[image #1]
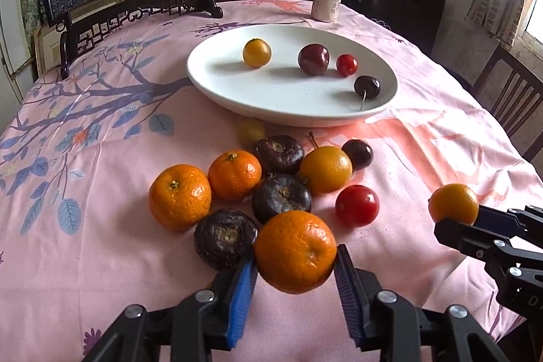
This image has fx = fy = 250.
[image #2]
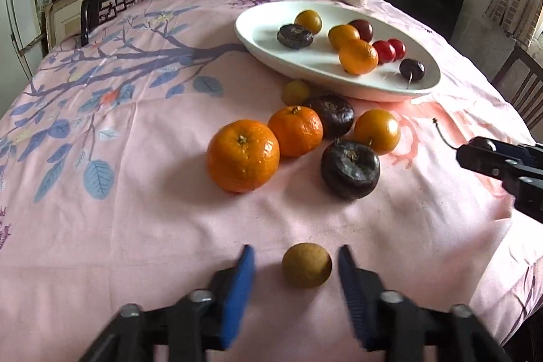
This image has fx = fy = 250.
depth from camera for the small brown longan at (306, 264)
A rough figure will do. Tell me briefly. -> The small brown longan at (306, 264) sits about 11 centimetres away.
